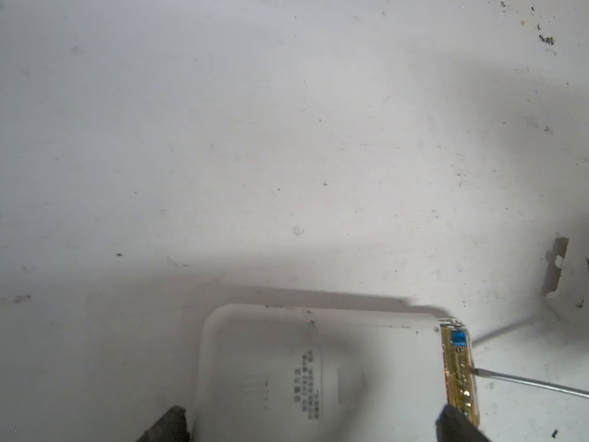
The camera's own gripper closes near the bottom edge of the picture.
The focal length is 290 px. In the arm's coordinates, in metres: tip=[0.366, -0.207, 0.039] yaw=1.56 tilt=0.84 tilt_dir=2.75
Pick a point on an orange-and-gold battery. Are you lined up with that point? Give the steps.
Orange-and-gold battery: pixel (460, 379)
Where the gripper would land if lowered straight down: (298, 414)
Error right in the image ≈ 0.082 m
Error up in the image ≈ 0.007 m
Image right, in the arm's axes = (cos(yaw), sin(yaw)) = (cos(1.56), sin(1.56)) = (0.011, 1.000)
Image up, in the arm's axes = (-sin(yaw), cos(yaw)) = (-1.000, 0.011)
Move = error right × image right + error up × image up = 0.082 × (0.011, 1.000) + 0.007 × (-1.000, 0.011) = (-0.006, 0.082) m
Goal = tip + move = (0.366, -0.207) + (-0.006, 0.082) = (0.360, -0.125) m
Length of the move = √((-0.006)² + 0.082²) = 0.082 m
Lined up (within 0.02 m)? 0.082 ≥ 0.02, so no
